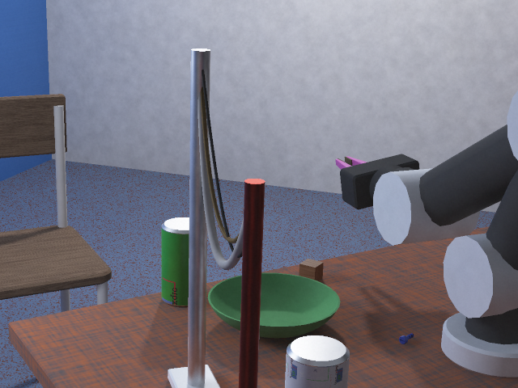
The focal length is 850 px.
Distance of the bowl near x=278, y=304 from the lens in centimeters? A rough figure will do.
Answer: 128
Compute the depth of the cube near x=312, y=269 in camera coordinates. In centimeters, please. A rough figure will do.
Answer: 137
Quick one: the point at x=452, y=44 or the point at x=422, y=208, which is farther out from the camera?
Answer: point at x=452, y=44
Distance from camera to the point at x=303, y=372: does it exceed 100cm? Reply YES or NO.
Answer: NO.
Identify whichever of the point at x=367, y=238 and the point at x=517, y=187 lies farther from the camera.
Answer: point at x=367, y=238
